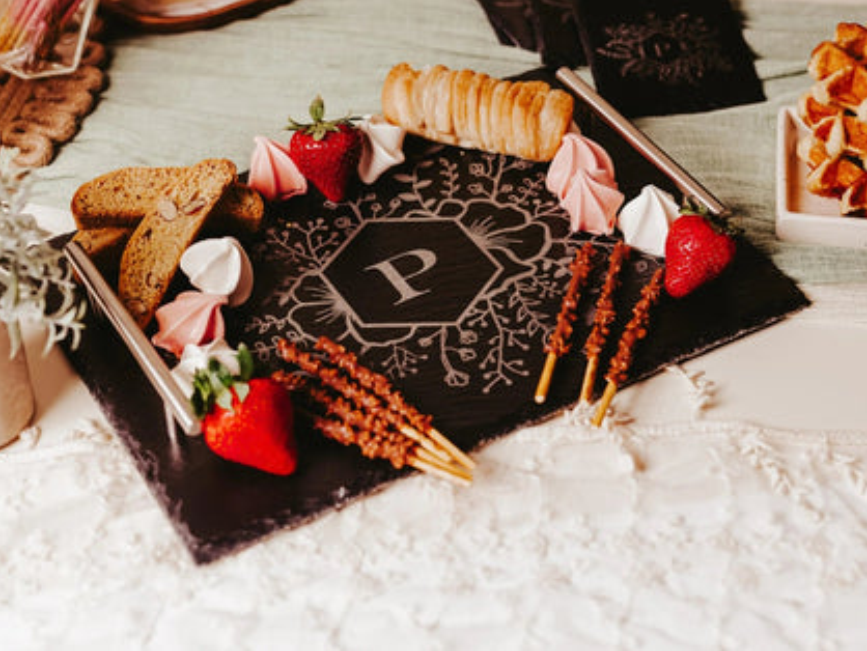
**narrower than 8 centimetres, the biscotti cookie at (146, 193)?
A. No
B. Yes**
B

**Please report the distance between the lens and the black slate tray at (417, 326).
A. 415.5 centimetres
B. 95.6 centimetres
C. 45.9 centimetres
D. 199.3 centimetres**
B

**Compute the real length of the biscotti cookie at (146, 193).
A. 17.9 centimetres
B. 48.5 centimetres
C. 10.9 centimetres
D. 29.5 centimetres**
C

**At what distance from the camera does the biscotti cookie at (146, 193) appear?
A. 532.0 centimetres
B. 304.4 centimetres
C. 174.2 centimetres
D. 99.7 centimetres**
D

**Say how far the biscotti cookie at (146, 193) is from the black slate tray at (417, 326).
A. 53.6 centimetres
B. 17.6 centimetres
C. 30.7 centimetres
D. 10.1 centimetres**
B

